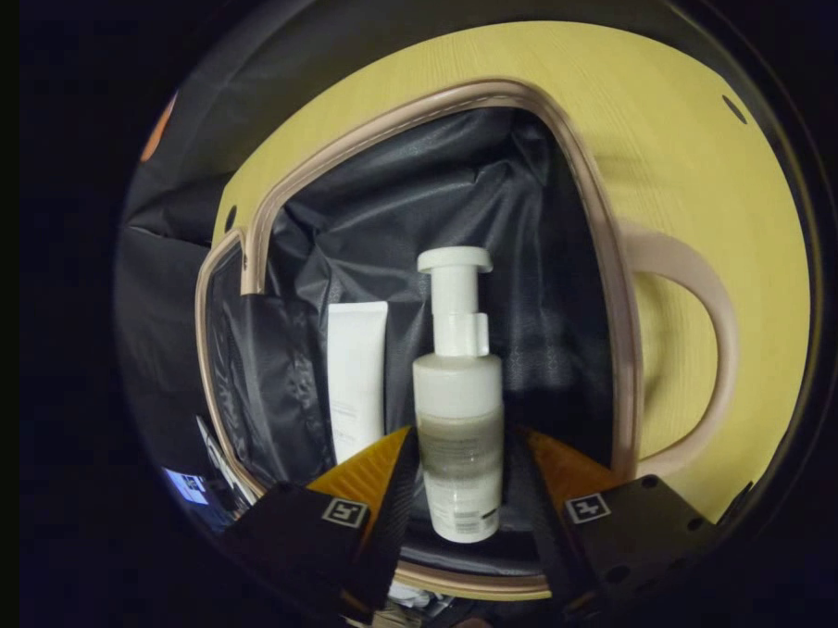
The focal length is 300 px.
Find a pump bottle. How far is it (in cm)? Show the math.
Position in the image: (458, 424)
Edges: (414, 397), (502, 392)
Apparent span = √((502 − 414)² + (397 − 392)²) = 88 px
Actual span ≈ 3.4 cm
Distance = focal length × actual span / apparent span = 300 × 3.4 / 88 = 11.6 cm
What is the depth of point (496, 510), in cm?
11.5
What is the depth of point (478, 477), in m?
0.109
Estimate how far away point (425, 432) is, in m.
0.113
